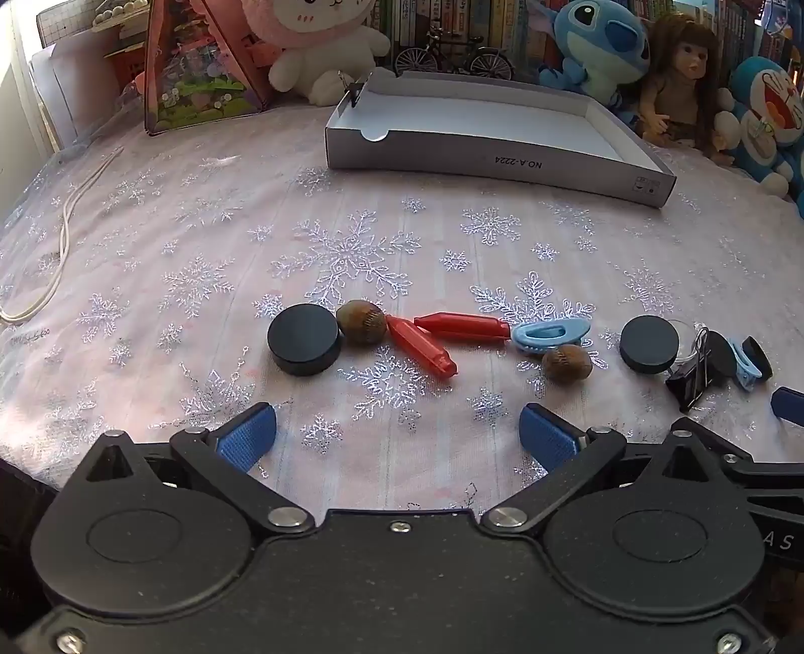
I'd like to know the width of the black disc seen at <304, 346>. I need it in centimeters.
3.2 centimeters.
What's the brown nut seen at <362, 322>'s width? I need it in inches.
0.8 inches.
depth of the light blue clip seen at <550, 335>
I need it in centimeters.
16.9 centimeters.
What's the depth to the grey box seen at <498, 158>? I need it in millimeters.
260 millimeters.
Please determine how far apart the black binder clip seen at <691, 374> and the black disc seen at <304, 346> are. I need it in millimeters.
193 millimeters.
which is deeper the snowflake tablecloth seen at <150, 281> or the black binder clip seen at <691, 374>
The snowflake tablecloth.
